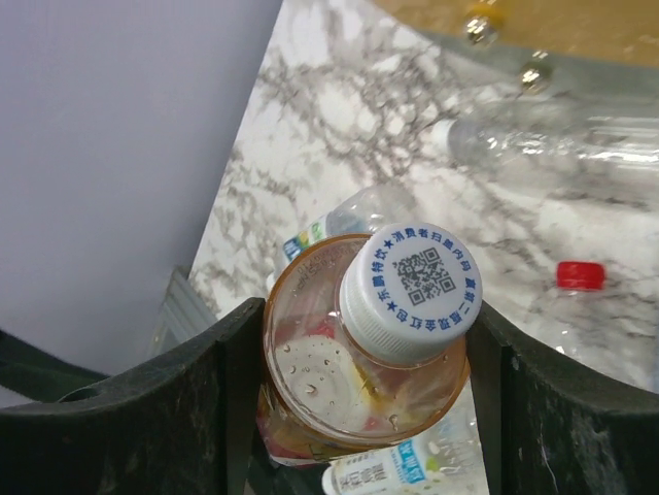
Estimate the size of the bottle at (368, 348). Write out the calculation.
Actual span: about 6.2 cm
Endpoints: (344, 235), (389, 444)
Span in pixels = sqrt((389 - 344)^2 + (444 - 235)^2) = 214 px
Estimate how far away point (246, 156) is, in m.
0.650
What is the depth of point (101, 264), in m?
0.668
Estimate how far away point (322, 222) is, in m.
0.437
